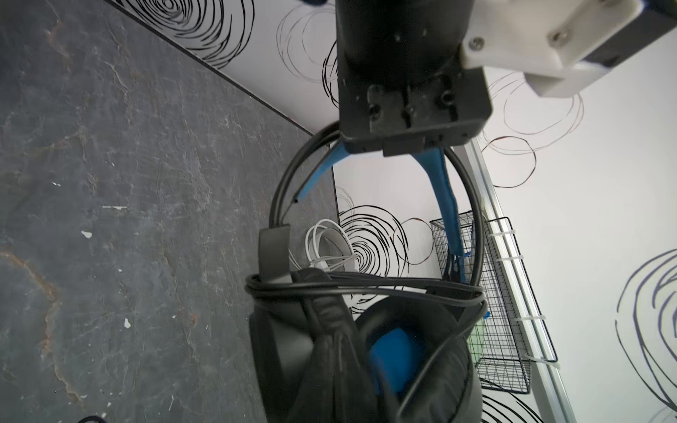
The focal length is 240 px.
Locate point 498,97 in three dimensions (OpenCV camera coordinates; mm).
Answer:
(424, -267, 598)

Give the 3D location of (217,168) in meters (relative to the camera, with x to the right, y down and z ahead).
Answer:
(-0.226, -0.078, 0.469)

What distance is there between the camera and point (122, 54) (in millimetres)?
388

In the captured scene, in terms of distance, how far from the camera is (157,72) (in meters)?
0.43

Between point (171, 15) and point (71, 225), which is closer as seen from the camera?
point (71, 225)

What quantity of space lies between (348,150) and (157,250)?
0.36 metres

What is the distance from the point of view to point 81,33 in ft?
1.15

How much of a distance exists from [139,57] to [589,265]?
89.2cm

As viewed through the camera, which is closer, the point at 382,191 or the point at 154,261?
the point at 154,261

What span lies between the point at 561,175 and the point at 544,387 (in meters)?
0.39

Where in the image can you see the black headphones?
[286, 340]

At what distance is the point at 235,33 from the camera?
532 millimetres

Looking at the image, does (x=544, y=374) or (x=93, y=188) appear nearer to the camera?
(x=93, y=188)

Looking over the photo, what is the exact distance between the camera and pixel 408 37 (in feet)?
0.30

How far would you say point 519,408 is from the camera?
476 mm

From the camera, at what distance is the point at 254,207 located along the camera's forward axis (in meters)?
0.52

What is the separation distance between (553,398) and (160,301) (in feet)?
2.25

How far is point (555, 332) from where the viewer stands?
1.508ft
